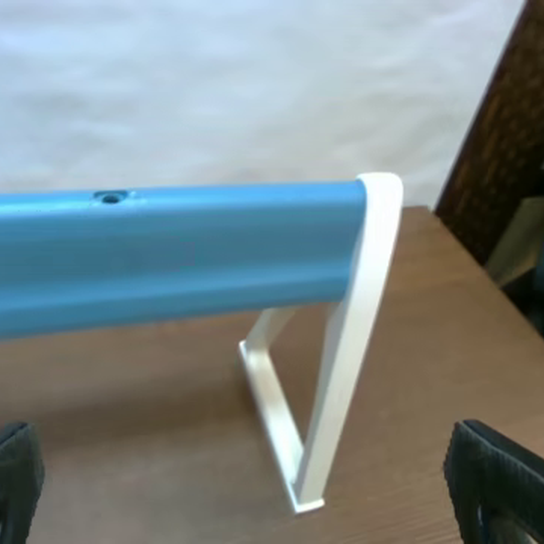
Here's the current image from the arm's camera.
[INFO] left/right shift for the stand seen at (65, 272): Left: 0.086 m
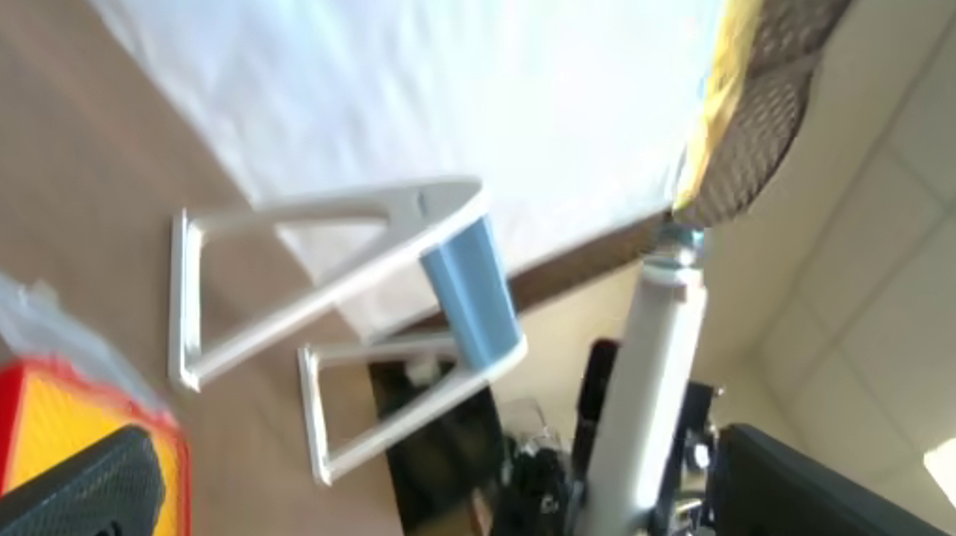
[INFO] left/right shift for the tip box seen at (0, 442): Left: 0.166 m
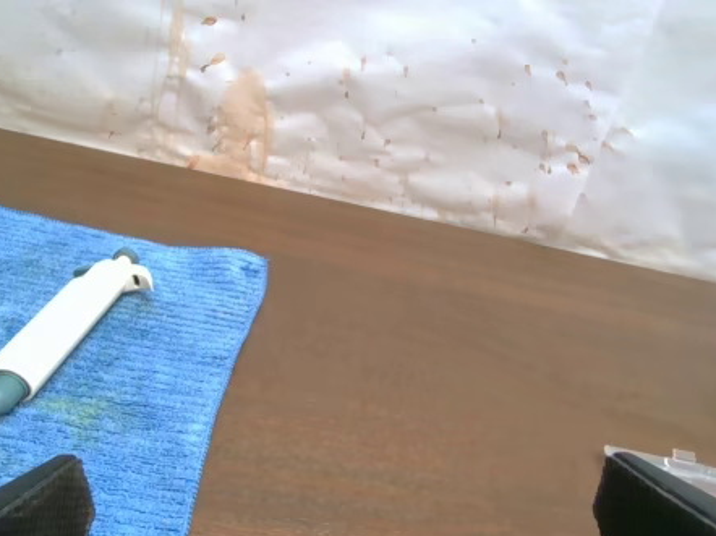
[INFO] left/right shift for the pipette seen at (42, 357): Left: 0.181 m
